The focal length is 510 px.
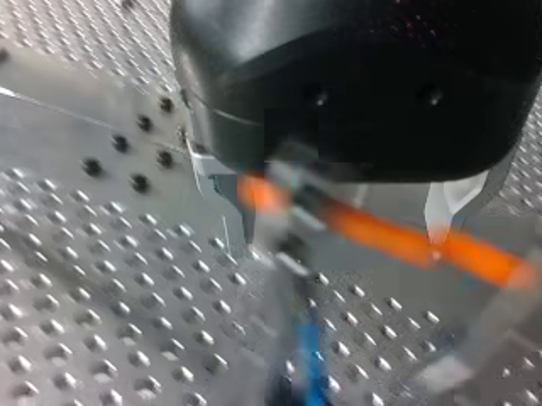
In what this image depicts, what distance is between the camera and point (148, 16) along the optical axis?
1.643 feet

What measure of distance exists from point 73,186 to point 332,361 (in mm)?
171

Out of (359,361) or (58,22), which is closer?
(359,361)

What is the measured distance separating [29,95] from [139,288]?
18.9 centimetres

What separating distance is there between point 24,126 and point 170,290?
162 mm

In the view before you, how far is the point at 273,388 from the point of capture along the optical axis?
21.5cm

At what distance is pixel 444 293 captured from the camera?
0.899 ft

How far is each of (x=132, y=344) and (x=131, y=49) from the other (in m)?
0.292

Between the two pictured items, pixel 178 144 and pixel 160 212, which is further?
pixel 178 144

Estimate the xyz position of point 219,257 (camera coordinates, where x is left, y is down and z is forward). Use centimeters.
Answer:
(2.7, 2.9, 26.9)

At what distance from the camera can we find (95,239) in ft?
0.872

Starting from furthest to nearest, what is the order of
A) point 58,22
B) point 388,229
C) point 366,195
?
point 58,22 > point 366,195 > point 388,229

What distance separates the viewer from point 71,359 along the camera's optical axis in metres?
0.213

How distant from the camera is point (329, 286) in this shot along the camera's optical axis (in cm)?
26.5

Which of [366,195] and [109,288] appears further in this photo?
[366,195]

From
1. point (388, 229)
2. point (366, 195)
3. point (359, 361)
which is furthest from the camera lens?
point (366, 195)

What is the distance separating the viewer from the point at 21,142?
319mm

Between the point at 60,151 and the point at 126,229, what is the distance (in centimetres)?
7.9

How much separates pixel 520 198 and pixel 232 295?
231mm

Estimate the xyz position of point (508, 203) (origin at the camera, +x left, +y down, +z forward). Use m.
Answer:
(-0.167, 0.001, 0.353)

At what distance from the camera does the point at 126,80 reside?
15.69 inches

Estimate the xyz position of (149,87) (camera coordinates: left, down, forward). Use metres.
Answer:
(0.091, -0.087, 0.397)

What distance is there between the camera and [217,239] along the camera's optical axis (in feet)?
0.917
